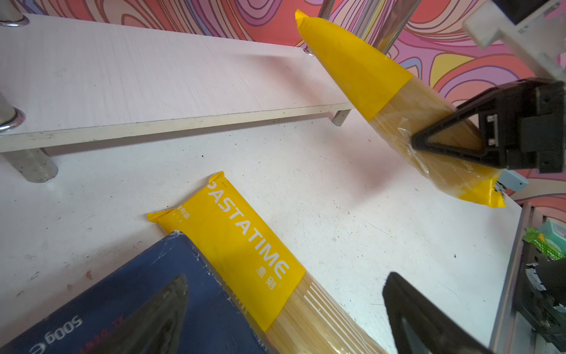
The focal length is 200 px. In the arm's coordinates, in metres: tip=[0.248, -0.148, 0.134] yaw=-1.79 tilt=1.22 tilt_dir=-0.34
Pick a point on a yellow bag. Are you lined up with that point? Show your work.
Yellow bag: pixel (399, 106)
Going straight down, the gripper lands at: (239, 325)
Error right in the picture ≈ 0.137 m
Error up in the picture ≈ 0.184 m
Picture right, in the arm's axes = (cos(yaw), sin(yaw)) = (cos(-1.79), sin(-1.79)) = (-0.217, -0.976)
Picture up, in the arm's axes = (-sin(yaw), cos(yaw)) = (0.976, -0.217)
Move = error right × picture right + error up × picture up = 0.137 × (-0.217, -0.976) + 0.184 × (0.976, -0.217) = (0.150, -0.174) m
Goal = tip + move = (0.248, -0.148) + (0.150, -0.174) = (0.398, -0.322) m
Distance to move = √(0.150² + (-0.174)²) = 0.230 m
Lined up (within 0.02 m)? 0.230 ≥ 0.02, so no
